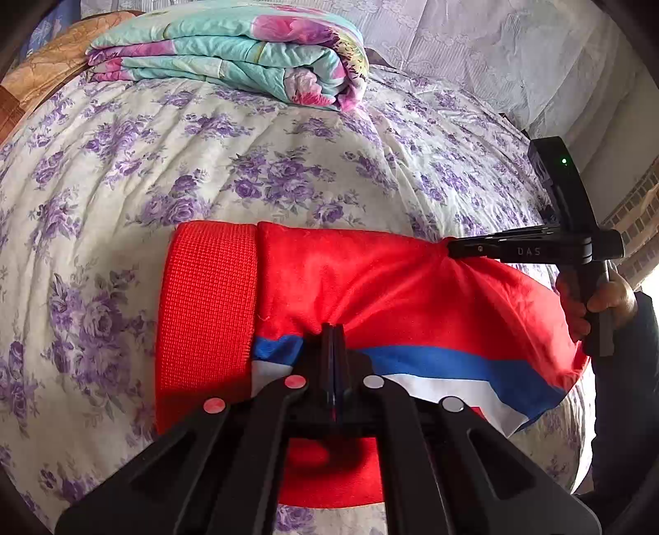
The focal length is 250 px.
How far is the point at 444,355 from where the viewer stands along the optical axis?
13.9 cm

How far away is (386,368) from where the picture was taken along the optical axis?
0.118 m

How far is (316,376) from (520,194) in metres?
0.697

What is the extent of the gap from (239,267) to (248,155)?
0.121 m

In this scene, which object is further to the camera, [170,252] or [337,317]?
[337,317]

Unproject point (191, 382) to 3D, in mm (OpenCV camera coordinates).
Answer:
(-50, 41, 77)

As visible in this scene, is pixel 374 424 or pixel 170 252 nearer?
pixel 374 424

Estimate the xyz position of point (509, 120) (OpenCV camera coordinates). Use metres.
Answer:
(0.575, -0.475, 0.540)

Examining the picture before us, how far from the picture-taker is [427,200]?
0.854 feet

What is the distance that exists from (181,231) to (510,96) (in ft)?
2.817

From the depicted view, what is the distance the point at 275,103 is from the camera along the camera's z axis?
0.242 metres

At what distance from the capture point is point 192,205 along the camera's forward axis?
5.33 inches

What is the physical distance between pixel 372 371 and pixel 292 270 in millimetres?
53

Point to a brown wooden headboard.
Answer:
(37, 78)

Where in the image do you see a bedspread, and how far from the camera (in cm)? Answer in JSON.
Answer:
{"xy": [165, 165], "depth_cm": 14.1}

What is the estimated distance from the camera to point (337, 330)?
11.3 cm

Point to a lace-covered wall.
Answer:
[515,50]

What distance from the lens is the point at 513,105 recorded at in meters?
0.482

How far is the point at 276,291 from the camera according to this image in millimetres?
102

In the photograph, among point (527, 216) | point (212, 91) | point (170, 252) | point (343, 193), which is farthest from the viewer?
point (527, 216)
